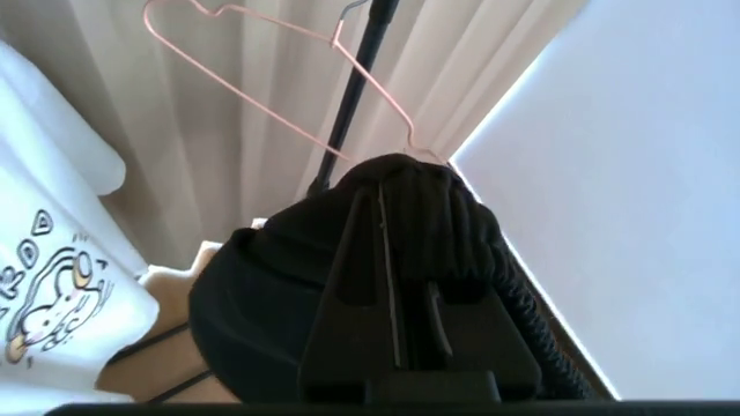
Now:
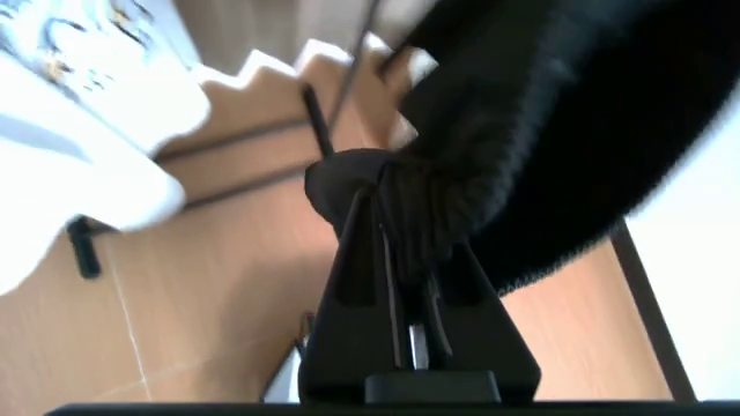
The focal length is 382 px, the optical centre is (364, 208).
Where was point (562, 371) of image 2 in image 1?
out of view
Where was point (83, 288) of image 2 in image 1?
out of view
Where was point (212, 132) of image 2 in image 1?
[161, 322]
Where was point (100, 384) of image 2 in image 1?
out of view
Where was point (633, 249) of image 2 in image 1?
[581, 353]
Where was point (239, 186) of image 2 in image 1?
[194, 375]
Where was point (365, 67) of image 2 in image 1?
hidden
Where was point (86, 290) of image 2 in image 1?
out of view
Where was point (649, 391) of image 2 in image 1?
out of view
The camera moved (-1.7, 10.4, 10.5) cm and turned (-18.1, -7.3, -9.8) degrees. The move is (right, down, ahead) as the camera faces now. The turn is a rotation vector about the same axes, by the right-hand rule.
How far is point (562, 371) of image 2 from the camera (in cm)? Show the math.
Match in image 1: out of view, so can't triangulate
Estimated depth ≈ 130.9 cm
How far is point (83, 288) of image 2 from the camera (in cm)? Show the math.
Match in image 1: out of view, so can't triangulate
Estimated depth ≈ 103.5 cm
